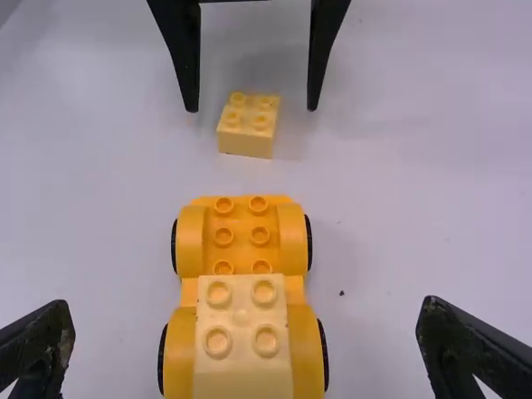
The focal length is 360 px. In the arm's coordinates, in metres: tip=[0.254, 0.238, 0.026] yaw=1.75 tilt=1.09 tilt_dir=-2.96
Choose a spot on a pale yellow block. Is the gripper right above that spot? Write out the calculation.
Pale yellow block: pixel (242, 329)
Where the gripper would land: (247, 342)
Error right in the picture ≈ -0.002 m
Error up in the picture ≈ 0.004 m
Picture right, in the arm's axes = (cos(yaw), sin(yaw)) = (cos(1.75), sin(1.75)) = (-0.178, 0.984)
Picture up, in the arm's axes = (-sin(yaw), cos(yaw)) = (-0.984, -0.178)
Move = error right * picture right + error up * picture up = -0.002 * (-0.178, 0.984) + 0.004 * (-0.984, -0.178) = (-0.004, -0.003) m
Goal = tip + move = (0.254, 0.238) + (-0.004, -0.003) = (0.250, 0.235) m
Distance to move = sqrt((-0.004)^2 + (-0.003)^2) = 0.005 m
Lined up (within 0.02 m)? 0.005 < 0.02, so yes
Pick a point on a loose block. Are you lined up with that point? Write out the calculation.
Loose block: pixel (249, 126)
Where the gripper would land: (247, 342)
Error right in the picture ≈ 0.002 m
Error up in the picture ≈ 0.118 m
Picture right, in the arm's axes = (cos(yaw), sin(yaw)) = (cos(1.75), sin(1.75)) = (-0.178, 0.984)
Picture up, in the arm's axes = (-sin(yaw), cos(yaw)) = (-0.984, -0.178)
Move = error right * picture right + error up * picture up = 0.002 * (-0.178, 0.984) + 0.118 * (-0.984, -0.178) = (-0.116, -0.019) m
Goal = tip + move = (0.254, 0.238) + (-0.116, -0.019) = (0.138, 0.219) m
Distance to move = sqrt((-0.116)^2 + (-0.019)^2) = 0.118 m
Lined up (within 0.02 m)? 0.118 >= 0.02, so no
